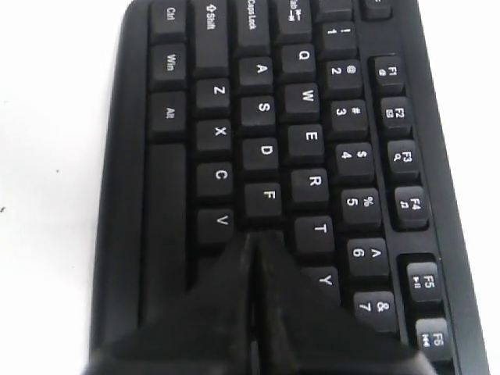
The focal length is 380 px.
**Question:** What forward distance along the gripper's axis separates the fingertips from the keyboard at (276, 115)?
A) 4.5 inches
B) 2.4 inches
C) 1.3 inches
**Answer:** B) 2.4 inches

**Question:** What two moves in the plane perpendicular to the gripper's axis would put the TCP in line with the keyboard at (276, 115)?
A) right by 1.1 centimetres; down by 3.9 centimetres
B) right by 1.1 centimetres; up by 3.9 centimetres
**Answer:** B) right by 1.1 centimetres; up by 3.9 centimetres

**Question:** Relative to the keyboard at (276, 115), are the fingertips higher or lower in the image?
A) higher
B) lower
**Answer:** B) lower

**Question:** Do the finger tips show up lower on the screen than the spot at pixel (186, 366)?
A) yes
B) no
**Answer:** B) no

